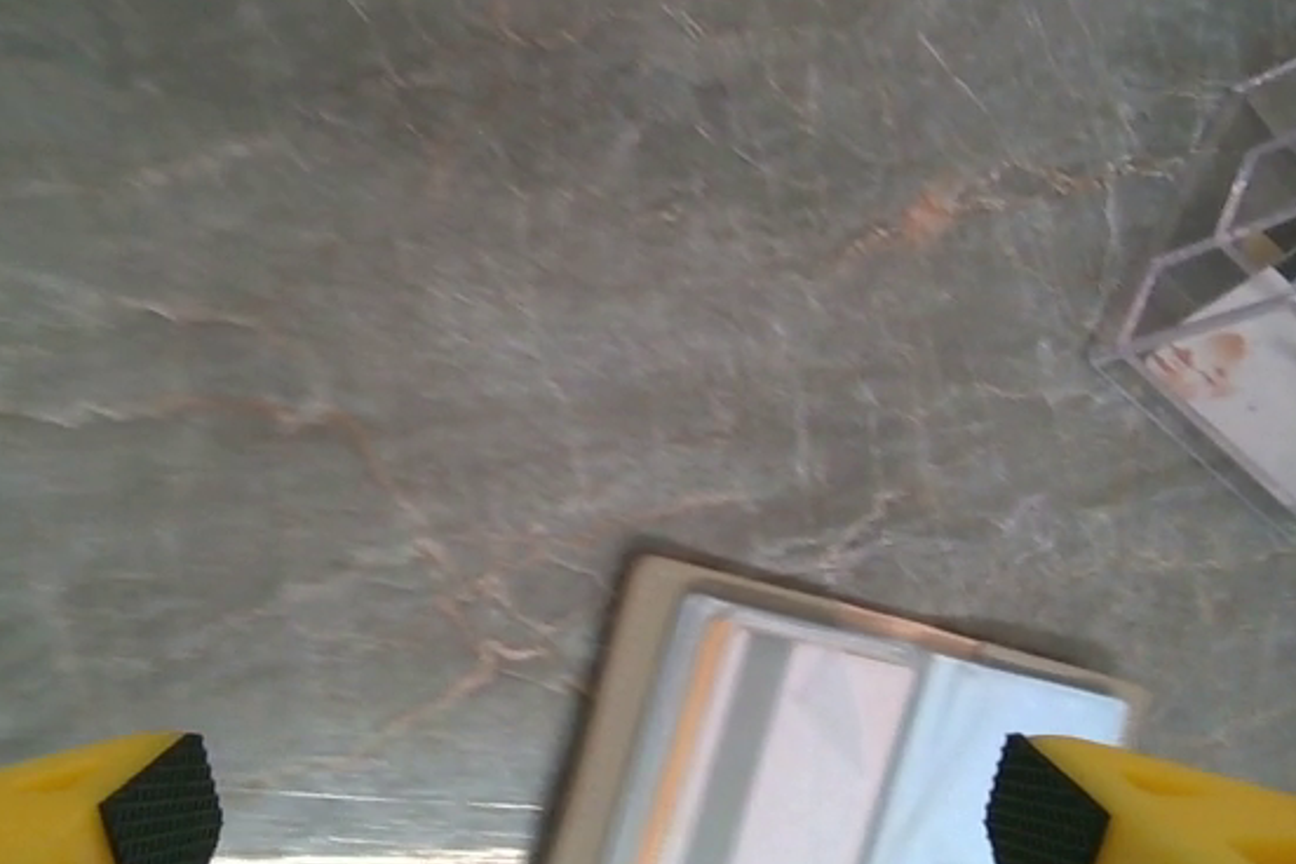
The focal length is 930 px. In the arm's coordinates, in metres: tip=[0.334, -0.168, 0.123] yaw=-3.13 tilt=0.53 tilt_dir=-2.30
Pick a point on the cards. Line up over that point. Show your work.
Cards: at (766, 834)
Where the gripper would land: (416, 565)
Gap right in the picture ≈ 0.079 m
Gap up in the picture ≈ -0.070 m
Picture right, in the arm's axes = (cos(yaw), sin(yaw)) = (cos(-3.13), sin(-3.13)) = (-1.000, -0.012)
Picture up, in the arm's axes = (-sin(yaw), cos(yaw)) = (0.012, -1.000)
Move = gap right × picture right + gap up × picture up = 0.079 × (-1.000, -0.012) + (-0.070) × (0.012, -1.000) = (-0.080, 0.069) m
Target = tip + move = (0.334, -0.168) + (-0.080, 0.069) = (0.254, -0.099) m
Length of the move = √((-0.080)² + 0.069²) = 0.106 m
Lined up before the move (within 0.02 m)? 0.106 ≥ 0.02, so no
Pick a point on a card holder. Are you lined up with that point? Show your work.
Card holder: at (606, 787)
Where the gripper would land: (416, 565)
Gap right in the picture ≈ 0.039 m
Gap up in the picture ≈ -0.052 m
Picture right, in the arm's axes = (cos(yaw), sin(yaw)) = (cos(-3.13), sin(-3.13)) = (-1.000, -0.012)
Picture up, in the arm's axes = (-sin(yaw), cos(yaw)) = (0.012, -1.000)
Move = gap right × picture right + gap up × picture up = 0.039 × (-1.000, -0.012) + (-0.052) × (0.012, -1.000) = (-0.040, 0.052) m
Target = tip + move = (0.334, -0.168) + (-0.040, 0.052) = (0.294, -0.116) m
Length of the move = √((-0.040)² + 0.052²) = 0.066 m
Lined up (within 0.02 m)? 0.066 ≥ 0.02, so no
